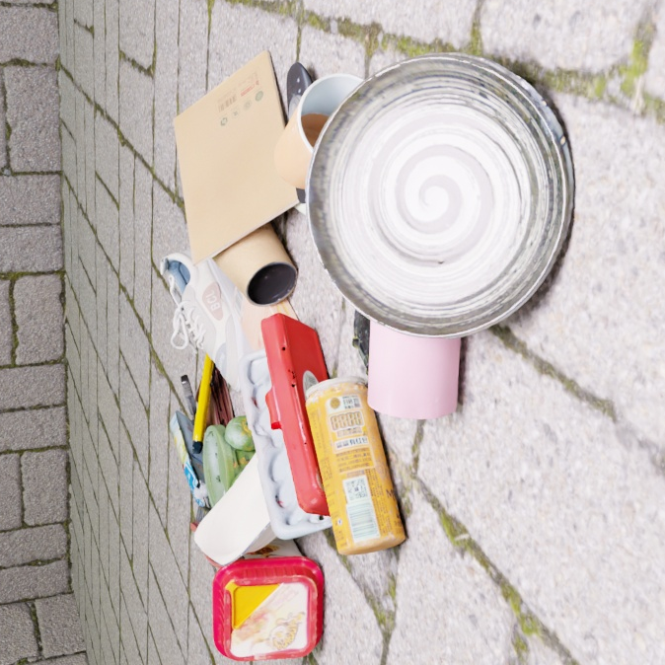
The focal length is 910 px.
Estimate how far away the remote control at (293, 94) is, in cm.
87.5
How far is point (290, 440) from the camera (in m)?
0.832
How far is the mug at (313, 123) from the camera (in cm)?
78.2
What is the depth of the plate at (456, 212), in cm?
57.7
